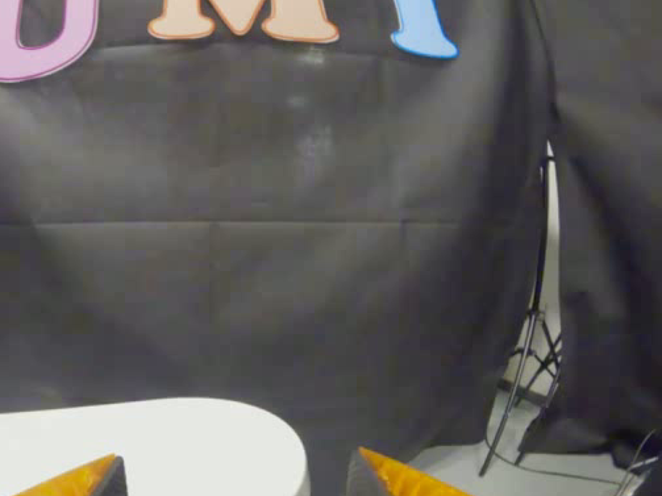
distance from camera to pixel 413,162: 78.3 cm
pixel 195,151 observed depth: 69.1 cm
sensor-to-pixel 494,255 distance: 86.7 cm
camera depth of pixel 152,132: 66.7 cm
